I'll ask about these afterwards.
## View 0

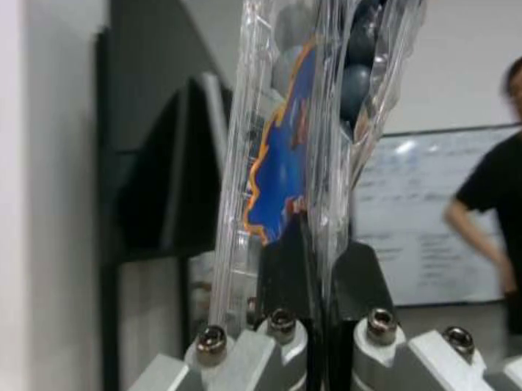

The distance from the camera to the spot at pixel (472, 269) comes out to 2.158 meters.
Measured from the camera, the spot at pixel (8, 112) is 0.717 meters away.
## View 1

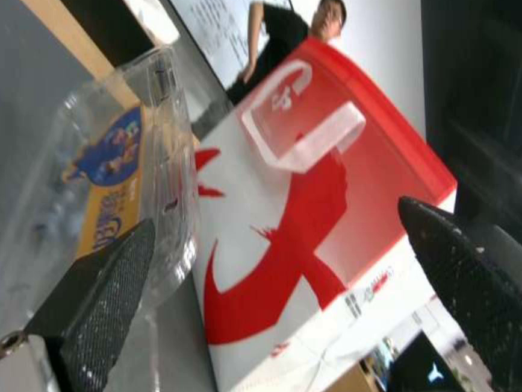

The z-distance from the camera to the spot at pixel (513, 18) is 3.115 meters.
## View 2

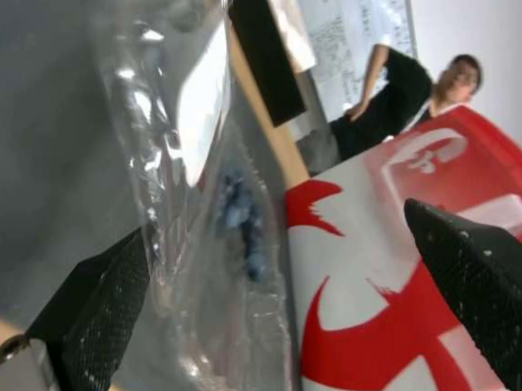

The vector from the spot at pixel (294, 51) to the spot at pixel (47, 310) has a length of 0.587 meters.
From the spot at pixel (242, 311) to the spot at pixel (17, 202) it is 0.182 meters.
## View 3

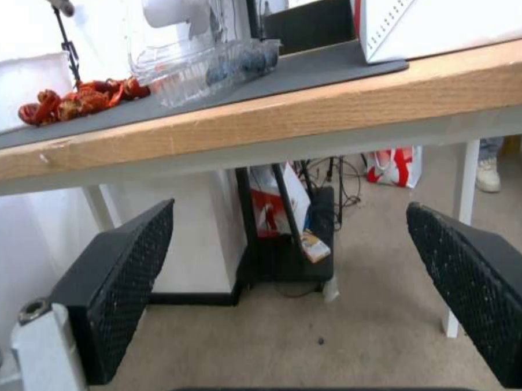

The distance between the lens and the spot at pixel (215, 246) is 1.141 meters.
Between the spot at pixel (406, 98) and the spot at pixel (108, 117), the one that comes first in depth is the spot at pixel (406, 98).
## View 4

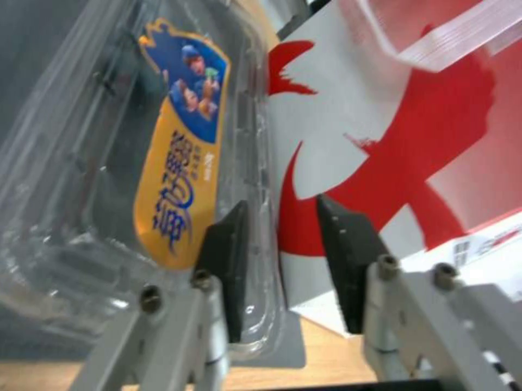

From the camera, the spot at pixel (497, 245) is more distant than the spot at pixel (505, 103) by 0.035 meters.
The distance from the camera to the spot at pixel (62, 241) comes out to 0.109 meters.
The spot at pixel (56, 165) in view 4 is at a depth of 0.115 meters.
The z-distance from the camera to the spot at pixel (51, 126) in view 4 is 0.118 meters.
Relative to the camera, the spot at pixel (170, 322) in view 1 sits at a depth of 0.300 meters.
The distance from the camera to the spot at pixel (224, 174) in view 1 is 0.411 meters.
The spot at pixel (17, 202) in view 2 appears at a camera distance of 0.113 meters.
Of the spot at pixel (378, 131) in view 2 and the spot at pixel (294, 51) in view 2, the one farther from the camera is the spot at pixel (378, 131) in view 2.
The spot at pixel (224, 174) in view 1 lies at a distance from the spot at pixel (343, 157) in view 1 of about 0.167 meters.
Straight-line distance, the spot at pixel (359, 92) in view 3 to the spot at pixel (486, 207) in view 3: 1.590 meters.
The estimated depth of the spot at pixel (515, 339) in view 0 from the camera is 1.318 meters.
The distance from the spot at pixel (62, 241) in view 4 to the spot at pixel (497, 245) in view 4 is 0.324 meters.
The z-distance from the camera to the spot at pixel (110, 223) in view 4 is 0.126 meters.
